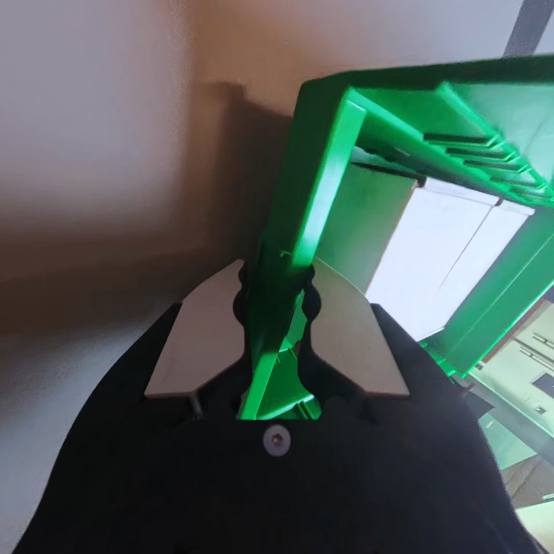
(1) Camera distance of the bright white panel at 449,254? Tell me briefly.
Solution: Close to 17.7 cm.
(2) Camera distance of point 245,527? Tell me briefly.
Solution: Close to 3.9 cm.
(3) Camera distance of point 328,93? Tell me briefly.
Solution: Close to 8.1 cm.
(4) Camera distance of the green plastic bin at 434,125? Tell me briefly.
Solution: Close to 8.2 cm.
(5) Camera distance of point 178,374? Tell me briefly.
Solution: Close to 6.7 cm.
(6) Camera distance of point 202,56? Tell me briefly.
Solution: Close to 9.2 cm.
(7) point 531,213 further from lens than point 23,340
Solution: yes
